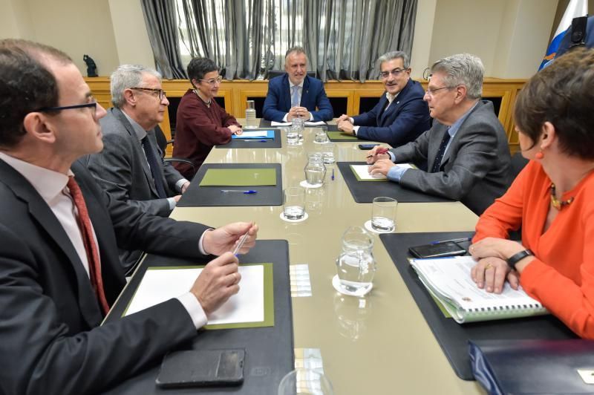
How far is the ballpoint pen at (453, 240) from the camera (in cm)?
123.4
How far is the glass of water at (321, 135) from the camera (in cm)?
264.5
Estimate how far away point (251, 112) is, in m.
3.350
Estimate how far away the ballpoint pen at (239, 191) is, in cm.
165.7
